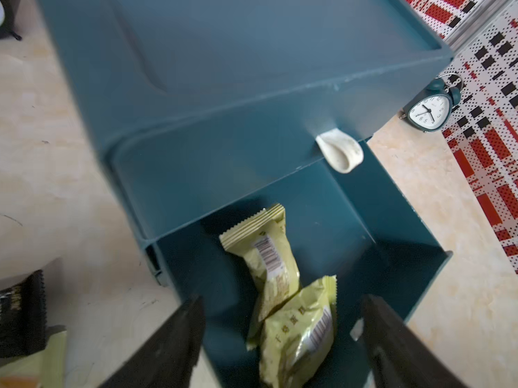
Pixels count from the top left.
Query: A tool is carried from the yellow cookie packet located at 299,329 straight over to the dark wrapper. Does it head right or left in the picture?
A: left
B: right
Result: A: left
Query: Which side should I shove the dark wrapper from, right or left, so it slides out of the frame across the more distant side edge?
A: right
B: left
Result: B: left
